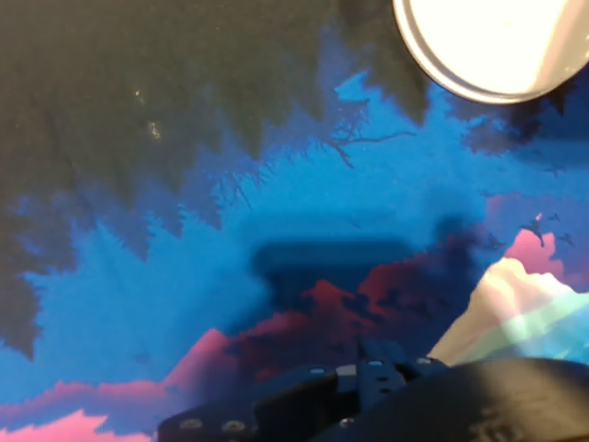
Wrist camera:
What's the camera depth reading for pixel [317, 225]? Use millimetres. Number only. 354
How far away does pixel [225, 138] sit from the point where this was shot? Use millimetres. Number only. 340
Who's farther from the camera here, pixel [558, 307] or pixel [155, 81]? pixel [558, 307]
What is the distance between the camera and pixel [503, 36]? Use millimetres. Number only. 339
Work out how far pixel [335, 39] is from the camera's viewpoint. Use millimetres. Number only. 347
Based on this photo, what's the distance between pixel [558, 307] and pixel [317, 225]? Use millimetres. Number only. 180
